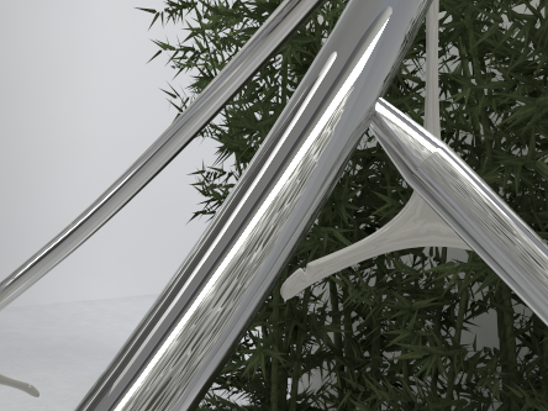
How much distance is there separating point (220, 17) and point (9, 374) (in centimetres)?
307

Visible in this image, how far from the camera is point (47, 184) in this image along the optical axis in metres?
8.82

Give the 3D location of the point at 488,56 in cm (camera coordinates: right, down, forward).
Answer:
(73, -51, 381)

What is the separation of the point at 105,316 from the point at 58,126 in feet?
5.37

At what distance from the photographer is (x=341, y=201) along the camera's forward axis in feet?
13.1

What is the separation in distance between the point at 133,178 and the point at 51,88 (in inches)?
255

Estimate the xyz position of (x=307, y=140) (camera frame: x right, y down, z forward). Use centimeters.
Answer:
(2, -5, 76)

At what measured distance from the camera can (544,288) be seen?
761 millimetres

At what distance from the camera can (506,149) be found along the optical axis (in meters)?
3.56

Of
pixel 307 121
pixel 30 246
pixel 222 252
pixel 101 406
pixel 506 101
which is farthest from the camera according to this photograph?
pixel 30 246

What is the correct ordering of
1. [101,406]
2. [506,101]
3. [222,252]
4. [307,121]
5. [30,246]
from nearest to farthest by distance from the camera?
[101,406], [222,252], [307,121], [506,101], [30,246]

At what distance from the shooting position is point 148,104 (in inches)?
364

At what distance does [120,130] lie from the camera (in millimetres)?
9129

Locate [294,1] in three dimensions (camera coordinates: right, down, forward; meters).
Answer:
(0.04, -0.38, 2.02)

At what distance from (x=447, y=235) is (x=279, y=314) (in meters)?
2.71

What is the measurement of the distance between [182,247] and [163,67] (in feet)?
5.16

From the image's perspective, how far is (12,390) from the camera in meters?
6.14

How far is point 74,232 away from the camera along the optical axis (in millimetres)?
2684

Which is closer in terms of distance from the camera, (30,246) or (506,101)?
(506,101)

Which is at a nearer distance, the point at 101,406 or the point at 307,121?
the point at 101,406

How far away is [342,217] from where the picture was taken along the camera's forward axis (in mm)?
4058

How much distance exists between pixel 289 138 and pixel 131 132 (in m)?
8.54

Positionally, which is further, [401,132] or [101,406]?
[401,132]
